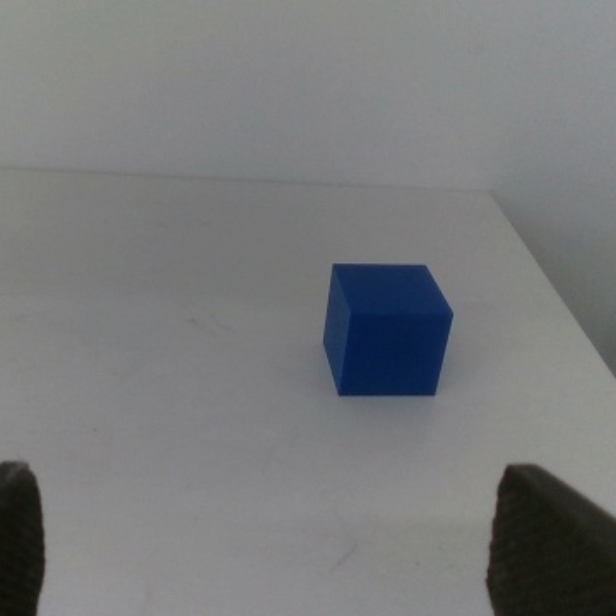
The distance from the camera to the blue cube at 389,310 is 380 mm.
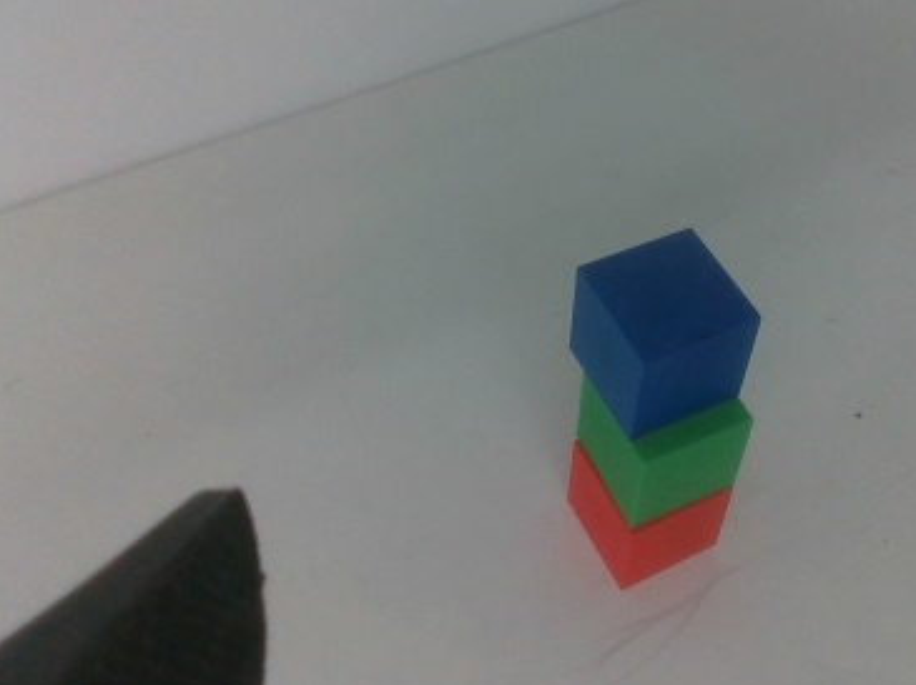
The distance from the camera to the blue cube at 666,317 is 402 mm.
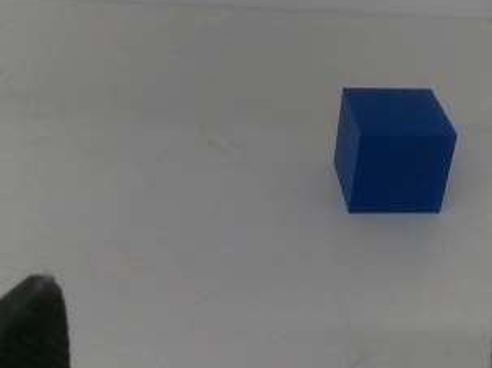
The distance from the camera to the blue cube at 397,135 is 377 mm.
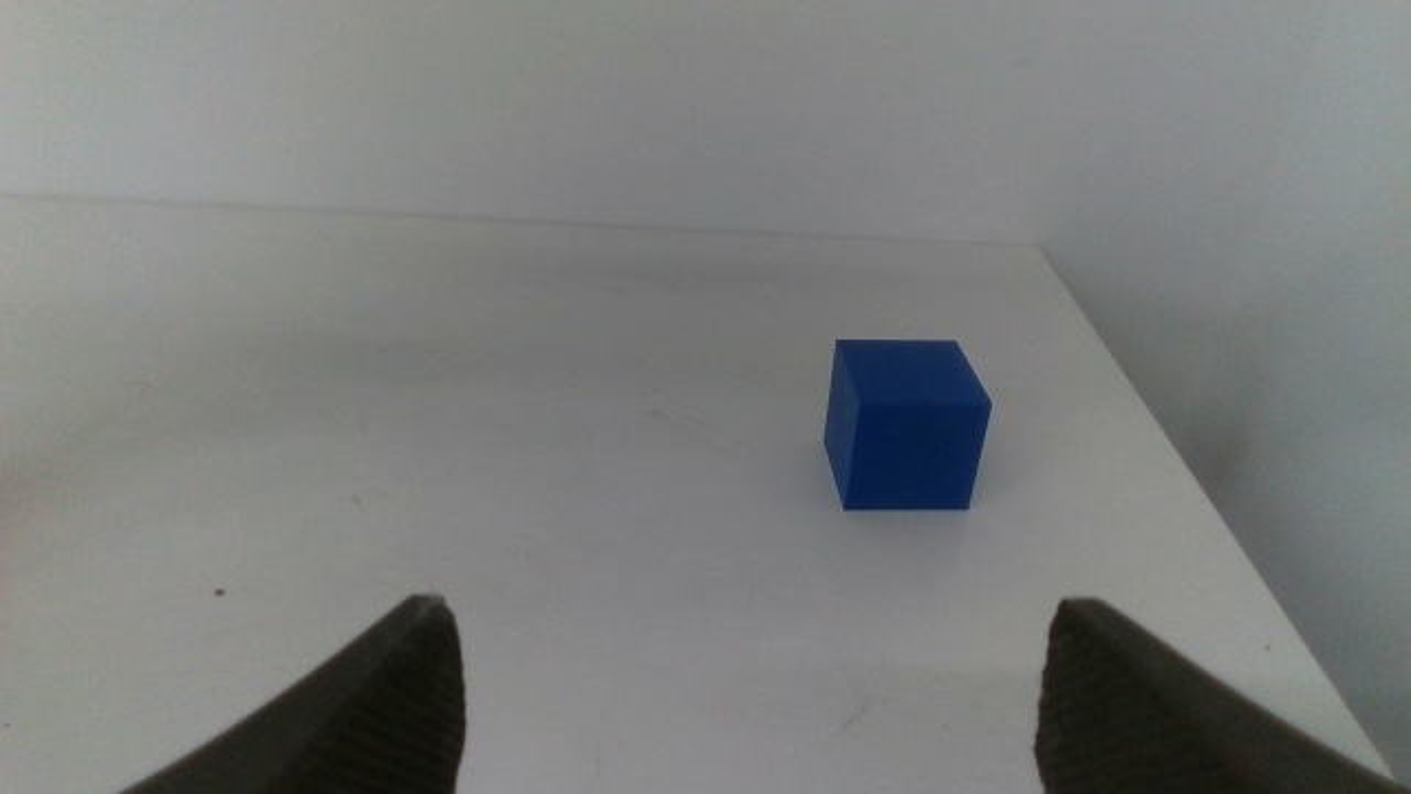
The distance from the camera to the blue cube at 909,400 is 380 mm.
